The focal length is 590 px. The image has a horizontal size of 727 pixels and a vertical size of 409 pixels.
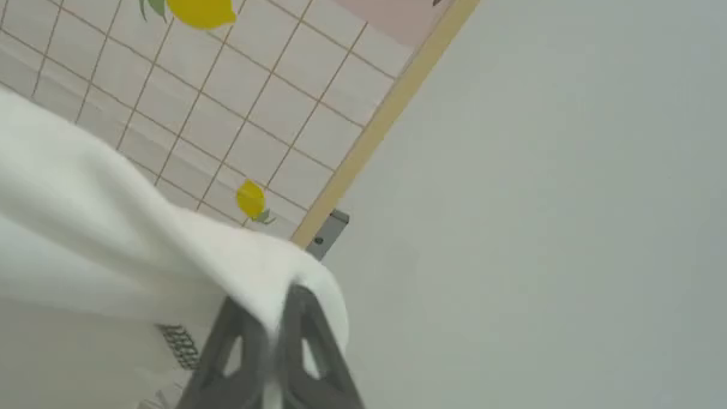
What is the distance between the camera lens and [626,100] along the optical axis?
2.263ft

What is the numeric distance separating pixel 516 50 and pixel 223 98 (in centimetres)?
32.0

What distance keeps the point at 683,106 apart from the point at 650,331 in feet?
0.975

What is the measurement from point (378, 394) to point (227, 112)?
0.524m

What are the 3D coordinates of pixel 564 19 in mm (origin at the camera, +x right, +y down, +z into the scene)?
(196, -183, 649)

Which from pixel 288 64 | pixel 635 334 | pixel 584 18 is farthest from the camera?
pixel 635 334

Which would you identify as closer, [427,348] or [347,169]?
[347,169]

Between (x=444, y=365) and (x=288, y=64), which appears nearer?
(x=288, y=64)

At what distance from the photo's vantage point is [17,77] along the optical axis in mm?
506

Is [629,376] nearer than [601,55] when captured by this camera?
No

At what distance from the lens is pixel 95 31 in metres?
0.493

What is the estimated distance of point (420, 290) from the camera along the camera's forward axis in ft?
2.619

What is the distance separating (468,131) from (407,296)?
0.233 metres

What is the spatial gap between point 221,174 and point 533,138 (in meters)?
0.358

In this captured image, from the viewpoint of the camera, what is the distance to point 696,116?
0.697 meters

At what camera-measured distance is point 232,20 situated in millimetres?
492

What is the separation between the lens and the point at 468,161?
0.721 metres

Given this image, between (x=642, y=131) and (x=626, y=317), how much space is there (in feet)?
0.816

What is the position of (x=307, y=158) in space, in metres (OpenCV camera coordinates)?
(-0.051, -0.041, 0.542)

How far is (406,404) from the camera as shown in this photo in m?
0.882

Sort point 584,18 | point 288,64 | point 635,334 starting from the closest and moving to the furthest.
point 288,64 < point 584,18 < point 635,334

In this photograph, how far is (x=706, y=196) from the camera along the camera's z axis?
0.738 meters

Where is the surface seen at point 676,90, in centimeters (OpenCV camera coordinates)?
(31.6, -11.5, 68.3)
